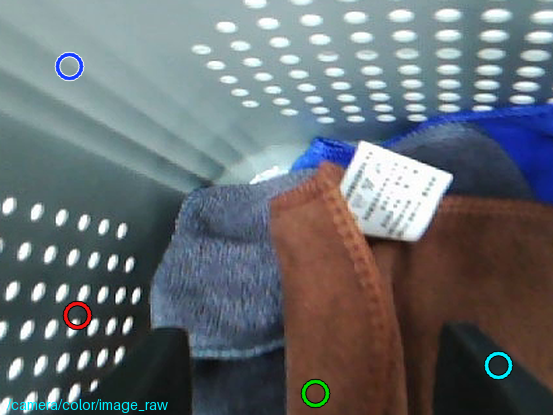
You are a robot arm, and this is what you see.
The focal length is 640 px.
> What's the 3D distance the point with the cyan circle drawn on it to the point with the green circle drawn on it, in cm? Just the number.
4.7
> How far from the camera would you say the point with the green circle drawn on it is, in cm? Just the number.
13.4
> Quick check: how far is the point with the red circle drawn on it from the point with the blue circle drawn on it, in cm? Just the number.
7.7
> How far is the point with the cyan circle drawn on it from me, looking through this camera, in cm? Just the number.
9.8
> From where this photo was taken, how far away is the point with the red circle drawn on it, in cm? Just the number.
19.5
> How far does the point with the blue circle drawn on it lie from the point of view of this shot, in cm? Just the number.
15.5
